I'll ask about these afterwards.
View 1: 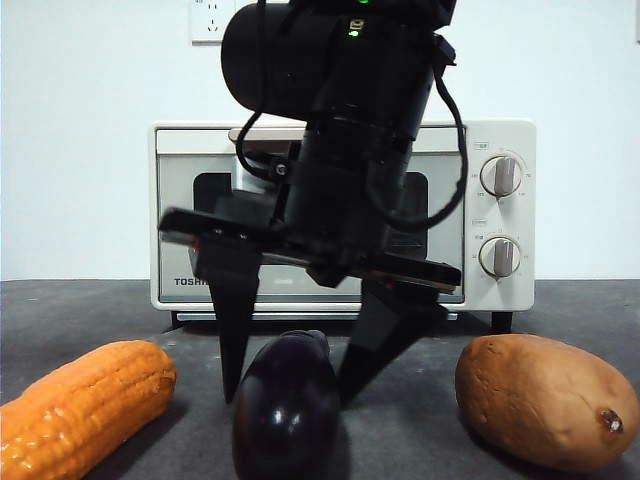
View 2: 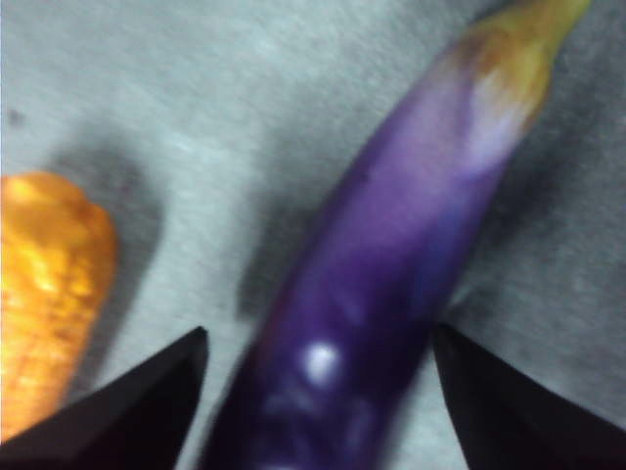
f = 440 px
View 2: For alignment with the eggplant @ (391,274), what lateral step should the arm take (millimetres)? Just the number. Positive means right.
+13
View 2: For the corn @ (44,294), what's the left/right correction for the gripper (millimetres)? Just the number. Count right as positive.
-76
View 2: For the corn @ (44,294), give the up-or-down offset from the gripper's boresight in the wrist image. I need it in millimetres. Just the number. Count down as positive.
-14
